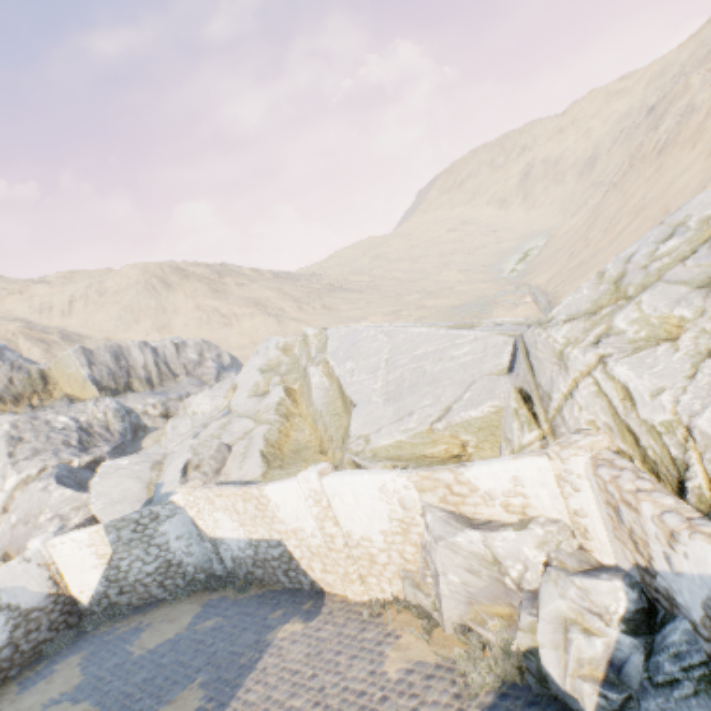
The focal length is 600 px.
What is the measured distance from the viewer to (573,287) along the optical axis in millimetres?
60650

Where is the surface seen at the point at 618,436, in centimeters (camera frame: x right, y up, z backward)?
(397, -127, -897)

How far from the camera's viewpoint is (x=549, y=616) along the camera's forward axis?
7859 millimetres

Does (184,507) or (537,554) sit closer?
(537,554)

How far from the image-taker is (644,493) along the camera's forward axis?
6.66 m

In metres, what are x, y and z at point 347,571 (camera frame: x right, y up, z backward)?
(-0.19, -4.97, -13.17)

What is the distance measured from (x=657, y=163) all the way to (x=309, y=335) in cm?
6131

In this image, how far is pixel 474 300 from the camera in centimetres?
7690

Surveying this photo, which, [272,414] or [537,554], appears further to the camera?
[272,414]

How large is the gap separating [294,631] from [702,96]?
8006cm

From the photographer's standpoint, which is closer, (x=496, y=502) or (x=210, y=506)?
(x=496, y=502)

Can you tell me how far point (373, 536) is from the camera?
40.4 feet

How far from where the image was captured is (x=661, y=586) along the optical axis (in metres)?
6.70

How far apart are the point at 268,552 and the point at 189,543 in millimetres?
3918

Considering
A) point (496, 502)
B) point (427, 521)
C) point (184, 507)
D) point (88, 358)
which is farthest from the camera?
point (88, 358)

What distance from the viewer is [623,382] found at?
29.1 ft

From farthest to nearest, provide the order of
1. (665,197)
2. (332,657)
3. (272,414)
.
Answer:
(665,197) → (272,414) → (332,657)

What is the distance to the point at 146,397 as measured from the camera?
37399 mm

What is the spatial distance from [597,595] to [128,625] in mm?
15009

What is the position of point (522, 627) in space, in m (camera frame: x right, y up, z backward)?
(2.42, -3.95, -8.23)

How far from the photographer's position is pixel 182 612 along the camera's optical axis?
659 inches

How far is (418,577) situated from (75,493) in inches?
704

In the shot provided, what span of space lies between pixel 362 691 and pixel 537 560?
3.92m
